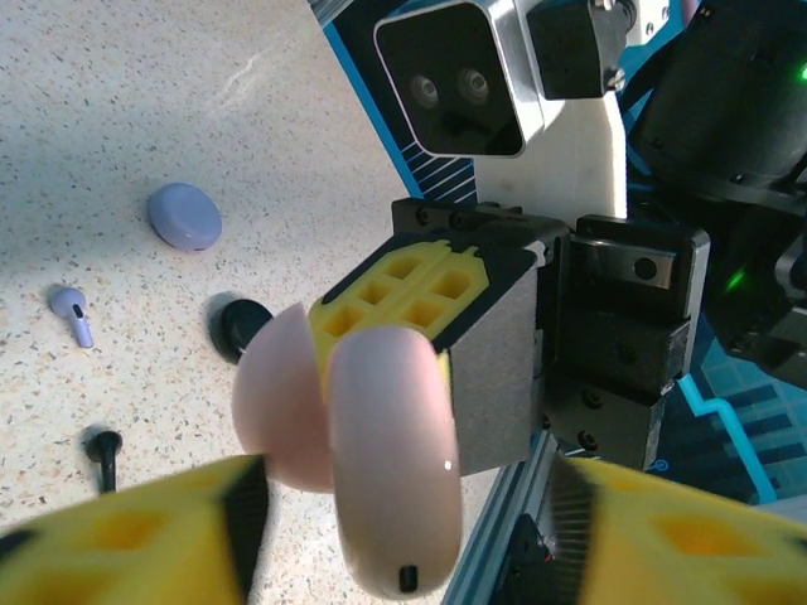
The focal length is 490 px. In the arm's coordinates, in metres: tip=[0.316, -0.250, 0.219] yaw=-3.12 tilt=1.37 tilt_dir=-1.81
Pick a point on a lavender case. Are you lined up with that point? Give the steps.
Lavender case: pixel (184, 214)
Spot straight below the gripper: below the image
Offset right in the image ≈ -0.014 m
Offset up in the image ≈ 0.226 m
Image right, in the arm's axes = (cos(yaw), sin(yaw)) = (cos(-3.12), sin(-3.12)) = (-1.000, -0.022)
Image up, in the arm's axes = (-sin(yaw), cos(yaw)) = (0.022, -1.000)
Move = offset right * image right + offset up * image up = -0.014 * (-1.000, -0.022) + 0.226 * (0.022, -1.000) = (0.019, -0.226) m
New position = tip + move = (0.316, -0.250) + (0.019, -0.226) = (0.335, -0.476) m
Length of the move = sqrt(0.019^2 + (-0.226)^2) = 0.227 m
Lined up (within 0.02 m)? 0.227 >= 0.02, so no
